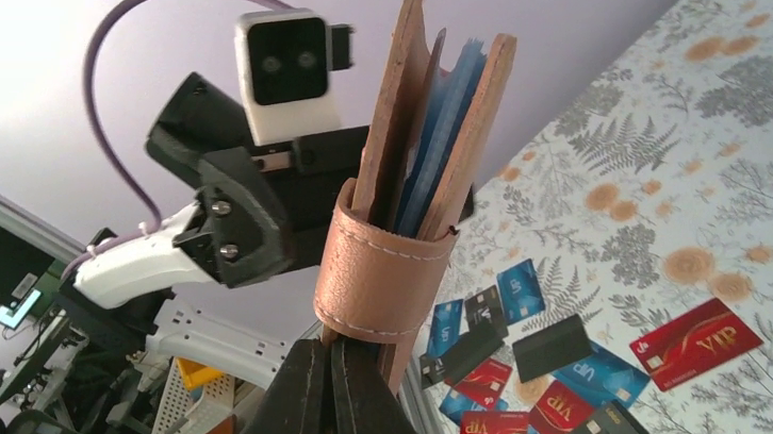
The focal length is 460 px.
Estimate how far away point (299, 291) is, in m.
0.889
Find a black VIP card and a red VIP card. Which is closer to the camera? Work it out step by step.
Black VIP card: at (481, 305), depth: about 61.8 cm
Red VIP card: at (707, 337), depth: about 39.1 cm
Compare the depths: 39.1 < 61.8
Closer to the camera: red VIP card
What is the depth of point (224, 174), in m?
0.200
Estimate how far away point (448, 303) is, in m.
0.669
